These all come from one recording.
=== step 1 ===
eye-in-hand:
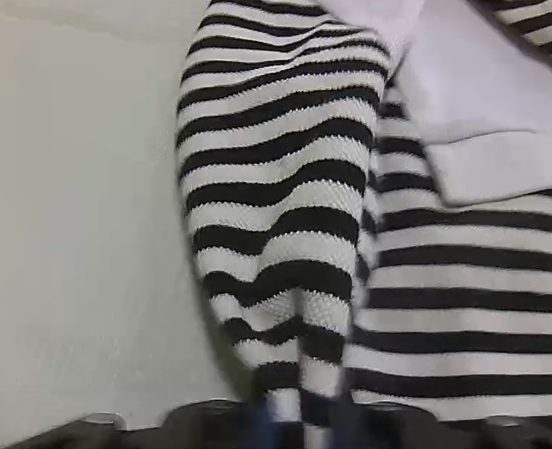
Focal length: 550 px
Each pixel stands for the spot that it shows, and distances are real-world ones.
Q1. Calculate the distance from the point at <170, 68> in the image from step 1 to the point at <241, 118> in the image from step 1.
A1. About 2 inches

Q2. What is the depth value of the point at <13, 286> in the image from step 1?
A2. About 7 inches

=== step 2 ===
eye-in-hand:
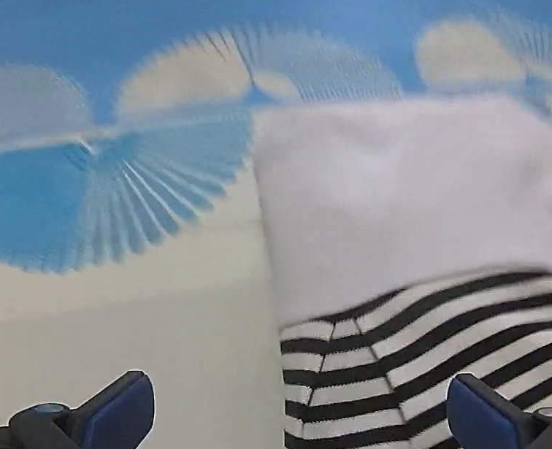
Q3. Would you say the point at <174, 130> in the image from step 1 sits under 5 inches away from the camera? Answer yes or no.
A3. No

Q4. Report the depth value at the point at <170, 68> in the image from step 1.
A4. About 9 inches

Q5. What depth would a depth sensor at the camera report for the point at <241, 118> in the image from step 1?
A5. About 8 inches

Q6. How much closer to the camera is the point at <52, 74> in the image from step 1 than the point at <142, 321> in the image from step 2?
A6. 5 inches

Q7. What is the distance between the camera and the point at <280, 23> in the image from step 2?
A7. About 23 inches

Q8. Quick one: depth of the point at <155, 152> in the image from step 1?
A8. About 8 inches

